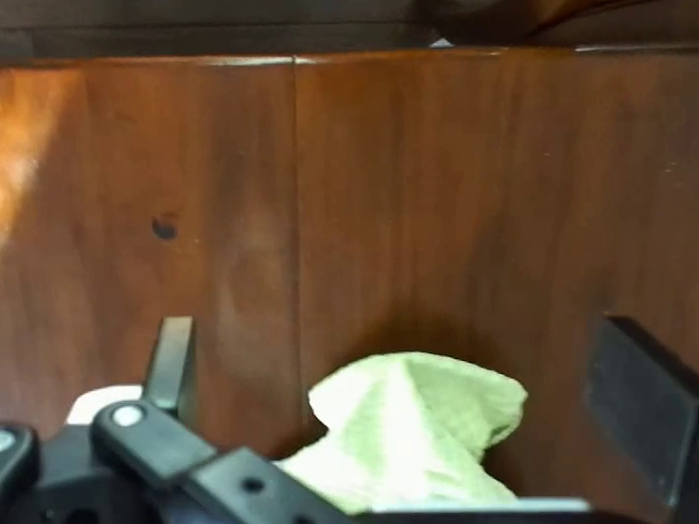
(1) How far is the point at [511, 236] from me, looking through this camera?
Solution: 53.5 centimeters or so.
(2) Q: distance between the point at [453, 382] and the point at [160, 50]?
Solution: roughly 91.7 centimeters
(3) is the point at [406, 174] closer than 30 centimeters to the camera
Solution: nope
